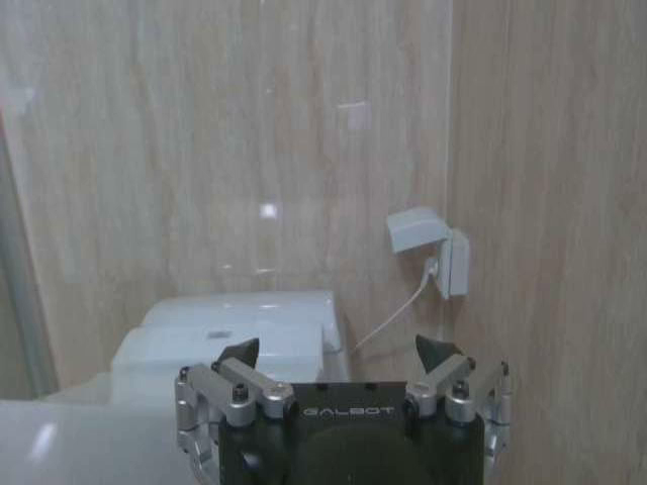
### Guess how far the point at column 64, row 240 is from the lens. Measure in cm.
81.0 cm

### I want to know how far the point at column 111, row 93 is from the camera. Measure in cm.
73.8 cm

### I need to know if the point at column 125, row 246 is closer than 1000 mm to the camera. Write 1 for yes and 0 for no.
1

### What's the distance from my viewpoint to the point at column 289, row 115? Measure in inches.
28.9 in

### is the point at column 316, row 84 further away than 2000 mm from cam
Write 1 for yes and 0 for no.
0

